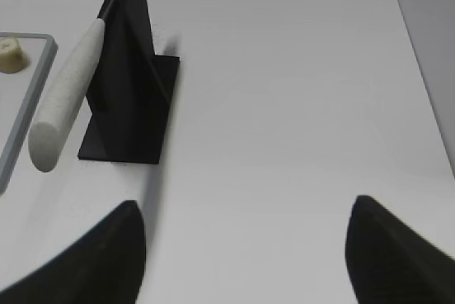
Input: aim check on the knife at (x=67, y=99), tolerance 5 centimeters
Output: No.
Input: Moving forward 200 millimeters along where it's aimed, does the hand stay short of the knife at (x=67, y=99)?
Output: No.
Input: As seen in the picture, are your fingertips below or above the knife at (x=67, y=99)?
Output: Below.
